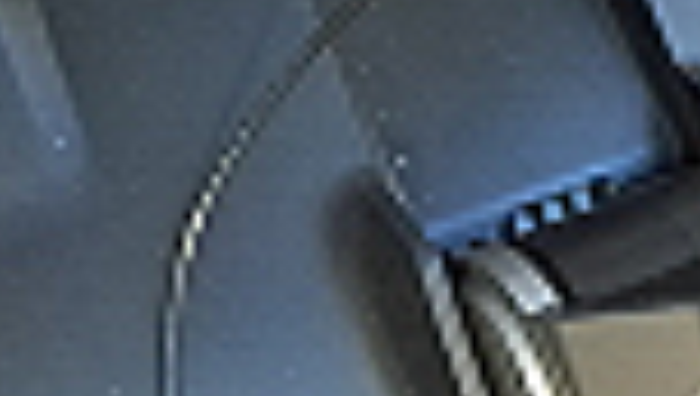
What depth would a depth sensor at the camera report for point (234, 345)? (Unit: cm) Leave out the unit.
39.7
What depth would a depth sensor at the camera report for point (4, 317)? (Unit: cm) Leave out the unit.
38.6
What depth would a depth sensor at the camera report for the wide dark blue-grey plate at (78, 262)? (Unit: cm) Leave out the unit.
39.6
What depth would a depth sensor at the camera report for point (621, 4)? (Unit: cm) Leave out the unit.
48.8
